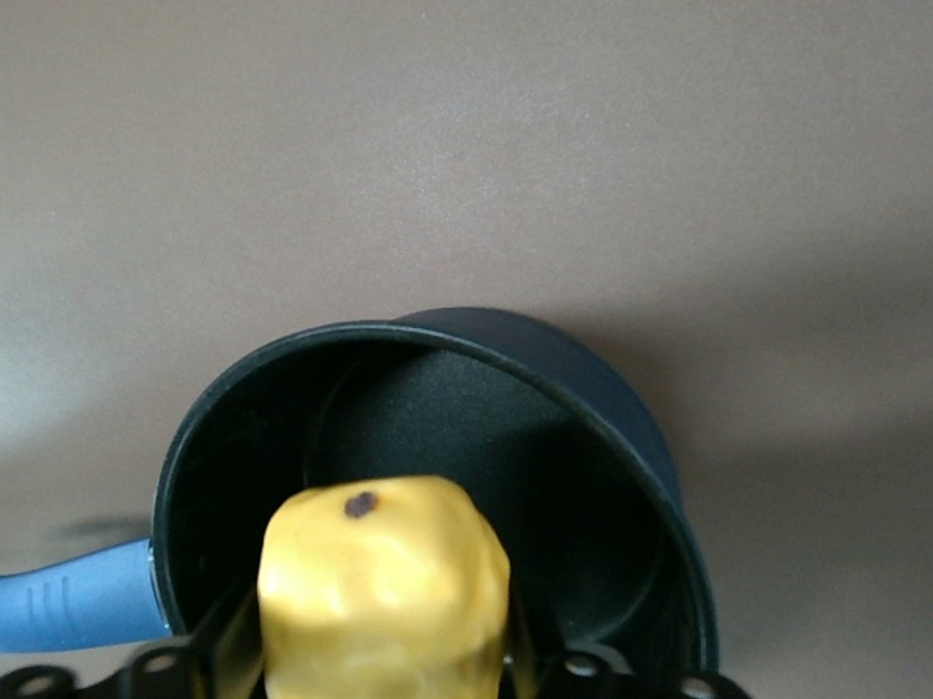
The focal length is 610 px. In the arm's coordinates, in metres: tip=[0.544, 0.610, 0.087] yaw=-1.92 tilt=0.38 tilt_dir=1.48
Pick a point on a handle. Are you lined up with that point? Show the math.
Handle: pixel (89, 600)
Spot straight below the gripper: (391, 603)
Error right in the picture ~ -0.159 m
Error up in the picture ~ -0.052 m
Picture right, in the arm's axes = (cos(yaw), sin(yaw)) = (cos(-1.92), sin(-1.92)) = (-0.342, -0.940)
Picture up, in the arm's axes = (-sin(yaw), cos(yaw)) = (0.940, -0.342)
Move = error right * picture right + error up * picture up = -0.159 * (-0.342, -0.940) + (-0.052) * (0.940, -0.342) = (0.005, 0.167) m
Target = tip + move = (0.544, 0.610) + (0.005, 0.167) = (0.549, 0.777) m
Distance to move = sqrt(0.005**2 + 0.167**2) = 0.167 m
Lined up (within 0.02 m)? 0.167 >= 0.02, so no
